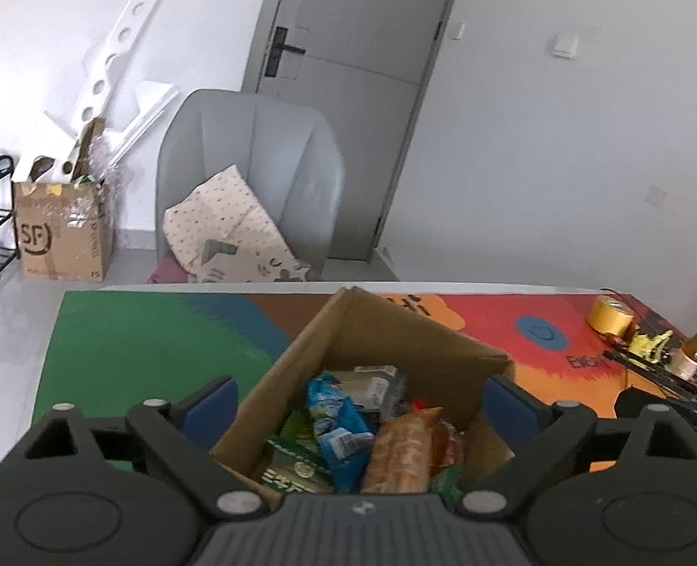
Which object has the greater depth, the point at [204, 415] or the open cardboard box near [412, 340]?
the open cardboard box near [412, 340]
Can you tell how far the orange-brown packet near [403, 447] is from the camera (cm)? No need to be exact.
24 centimetres
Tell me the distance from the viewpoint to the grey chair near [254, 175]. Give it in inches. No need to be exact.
41 inches
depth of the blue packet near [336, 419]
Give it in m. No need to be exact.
0.27 metres
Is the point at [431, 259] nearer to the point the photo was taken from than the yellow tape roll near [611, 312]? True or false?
false
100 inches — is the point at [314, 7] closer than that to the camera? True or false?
true
